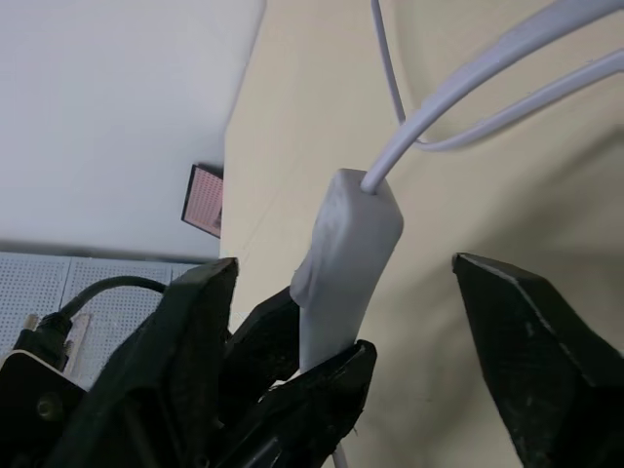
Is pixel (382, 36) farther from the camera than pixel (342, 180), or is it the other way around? pixel (382, 36)
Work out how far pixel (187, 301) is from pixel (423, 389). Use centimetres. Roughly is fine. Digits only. 13
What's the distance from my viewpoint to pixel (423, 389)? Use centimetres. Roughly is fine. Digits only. 16
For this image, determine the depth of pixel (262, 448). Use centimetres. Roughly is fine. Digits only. 10
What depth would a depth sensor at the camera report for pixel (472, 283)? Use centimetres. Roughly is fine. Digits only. 9
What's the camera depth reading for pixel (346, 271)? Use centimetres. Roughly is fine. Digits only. 10
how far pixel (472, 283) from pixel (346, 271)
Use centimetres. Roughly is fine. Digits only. 3
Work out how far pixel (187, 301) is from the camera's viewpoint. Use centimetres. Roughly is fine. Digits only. 7
